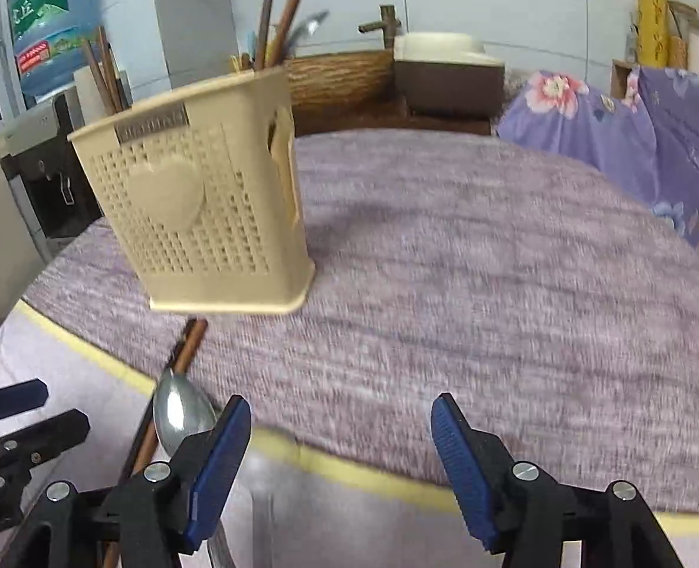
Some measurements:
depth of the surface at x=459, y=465 9 cm
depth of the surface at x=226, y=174 18 cm
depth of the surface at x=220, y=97 15 cm
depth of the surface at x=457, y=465 9 cm
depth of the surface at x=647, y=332 19 cm
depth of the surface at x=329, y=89 73 cm
